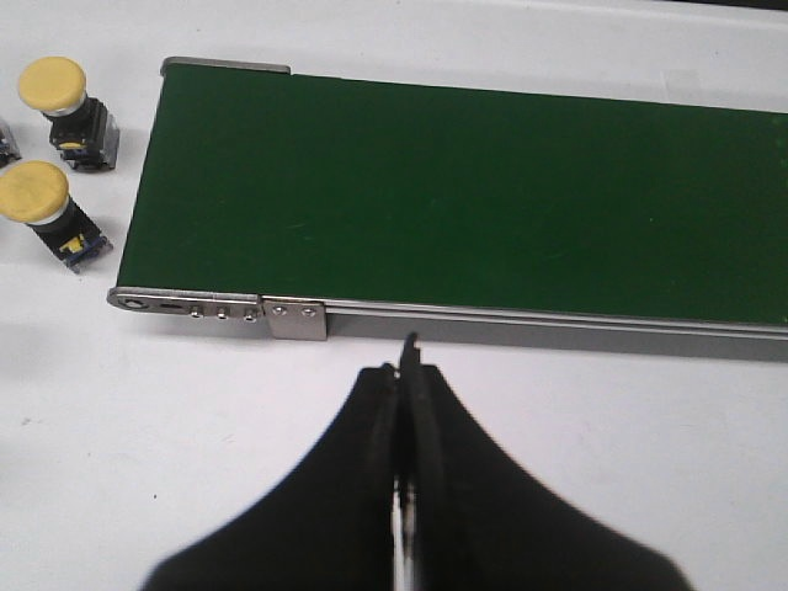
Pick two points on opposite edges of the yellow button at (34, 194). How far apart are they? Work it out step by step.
True size ≈ 3.6 cm
Edge pixels: (34, 161), (34, 222)
Apparent size = 222 - 161 = 61 px
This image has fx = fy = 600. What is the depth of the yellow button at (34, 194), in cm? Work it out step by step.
Depth = focal length * true size / apparent size = 600 * 3.6 / 61 = 35.4 cm
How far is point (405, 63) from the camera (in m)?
0.483
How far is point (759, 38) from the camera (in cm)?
52.3
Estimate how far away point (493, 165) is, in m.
0.368
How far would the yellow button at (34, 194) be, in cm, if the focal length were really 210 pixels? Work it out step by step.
Depth = focal length * true size / apparent size = 210 * 3.6 / 61 = 12.4 cm
